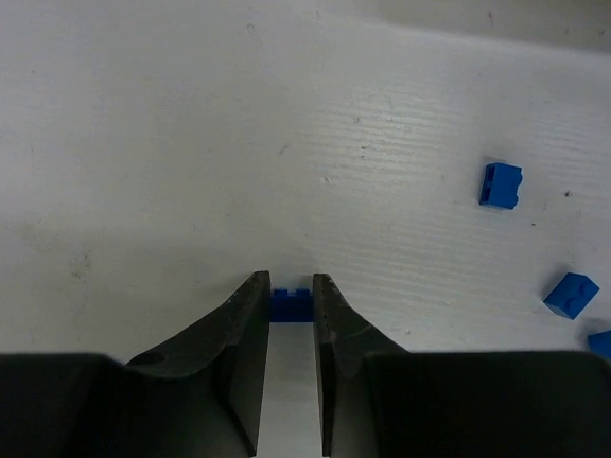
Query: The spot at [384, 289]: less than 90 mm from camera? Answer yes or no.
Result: No.
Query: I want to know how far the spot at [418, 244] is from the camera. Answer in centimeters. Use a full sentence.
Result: The spot at [418, 244] has a depth from the camera of 15.5 cm.
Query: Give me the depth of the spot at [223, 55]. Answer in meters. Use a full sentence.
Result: Seen from the camera, the spot at [223, 55] lies at a depth of 0.151 m.
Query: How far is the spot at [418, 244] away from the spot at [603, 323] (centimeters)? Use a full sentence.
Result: The 3D distance between the spot at [418, 244] and the spot at [603, 323] comes to 8.1 cm.
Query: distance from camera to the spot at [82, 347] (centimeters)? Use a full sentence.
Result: Along the camera's viewing axis, the spot at [82, 347] is 15.1 cm out.
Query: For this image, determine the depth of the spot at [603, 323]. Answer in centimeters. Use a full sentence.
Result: The spot at [603, 323] lies at roughly 15.8 cm from the camera.
